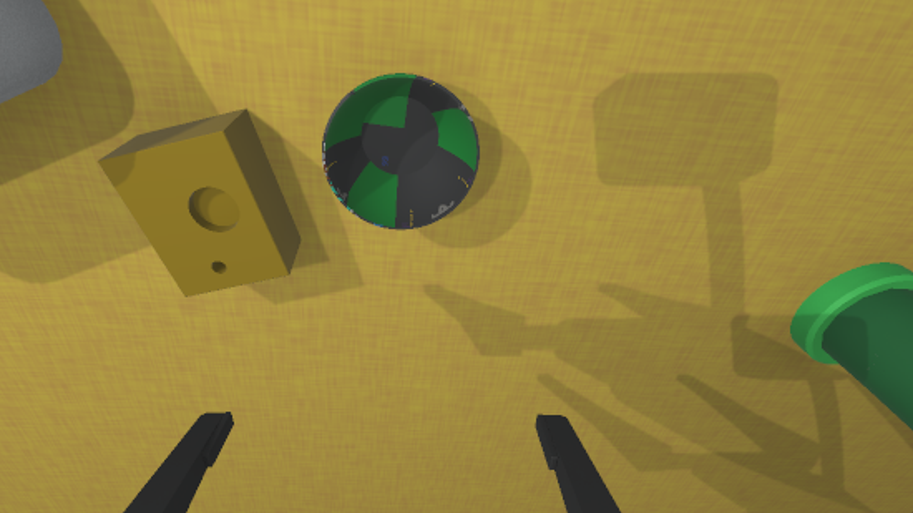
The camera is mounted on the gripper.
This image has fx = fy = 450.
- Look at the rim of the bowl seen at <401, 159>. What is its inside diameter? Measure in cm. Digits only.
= 7.8
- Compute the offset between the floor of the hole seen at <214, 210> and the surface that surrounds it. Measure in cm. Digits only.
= 0.7
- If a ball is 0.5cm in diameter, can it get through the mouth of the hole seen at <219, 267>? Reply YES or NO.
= YES
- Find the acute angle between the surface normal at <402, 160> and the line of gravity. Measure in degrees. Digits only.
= 0
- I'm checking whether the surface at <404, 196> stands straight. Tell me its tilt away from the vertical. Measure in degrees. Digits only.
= 29
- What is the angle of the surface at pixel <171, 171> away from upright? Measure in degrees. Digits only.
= 90
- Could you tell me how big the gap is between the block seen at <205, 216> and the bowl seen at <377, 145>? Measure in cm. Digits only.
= 4.0
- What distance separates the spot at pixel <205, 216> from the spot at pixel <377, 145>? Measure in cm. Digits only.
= 10.5
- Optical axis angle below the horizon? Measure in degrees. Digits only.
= 58
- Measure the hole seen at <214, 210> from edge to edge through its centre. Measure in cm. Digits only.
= 2.6
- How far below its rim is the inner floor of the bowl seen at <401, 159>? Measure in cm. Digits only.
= 3.7
